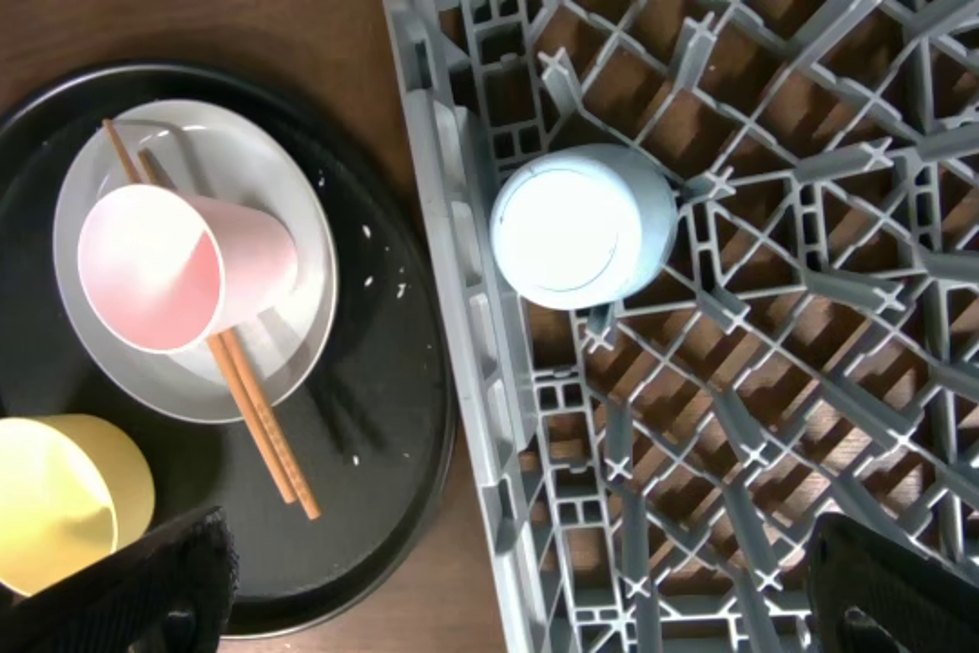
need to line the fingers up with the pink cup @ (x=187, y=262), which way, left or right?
I'd say left.
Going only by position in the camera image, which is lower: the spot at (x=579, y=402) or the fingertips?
In the camera image, the fingertips appear lower than the spot at (x=579, y=402).
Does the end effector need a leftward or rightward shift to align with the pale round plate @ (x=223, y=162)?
Left!
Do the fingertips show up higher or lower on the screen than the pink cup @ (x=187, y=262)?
In the shot, the fingertips appear lower than the pink cup @ (x=187, y=262).
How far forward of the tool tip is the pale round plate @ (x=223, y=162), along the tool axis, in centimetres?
Approx. 28 cm.
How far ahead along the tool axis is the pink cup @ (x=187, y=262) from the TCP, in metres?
Around 0.22 m to go.
